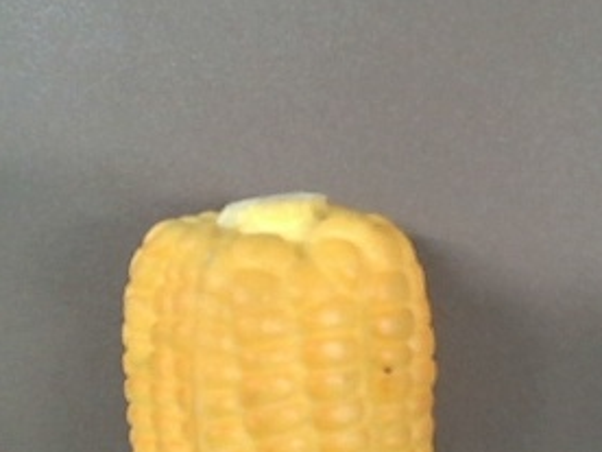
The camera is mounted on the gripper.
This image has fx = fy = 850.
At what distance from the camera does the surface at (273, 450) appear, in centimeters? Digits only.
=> 12.6
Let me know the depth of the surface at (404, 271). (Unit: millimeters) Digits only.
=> 132
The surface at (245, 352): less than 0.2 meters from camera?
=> Yep
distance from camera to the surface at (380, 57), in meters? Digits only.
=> 0.156
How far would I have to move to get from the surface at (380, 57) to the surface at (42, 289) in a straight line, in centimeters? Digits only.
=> 7.9
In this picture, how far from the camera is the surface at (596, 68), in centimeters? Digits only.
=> 15.2
